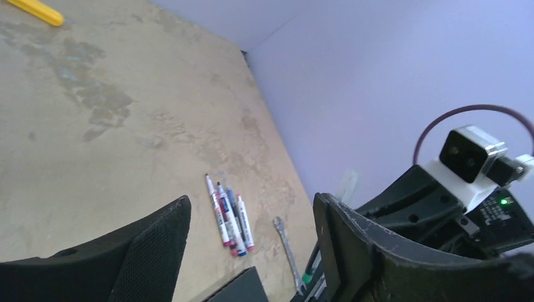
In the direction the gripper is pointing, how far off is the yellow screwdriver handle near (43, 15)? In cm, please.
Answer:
29.5 cm
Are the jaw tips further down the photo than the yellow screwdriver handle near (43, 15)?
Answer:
yes
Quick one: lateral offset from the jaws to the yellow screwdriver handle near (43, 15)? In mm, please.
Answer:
left: 294 mm
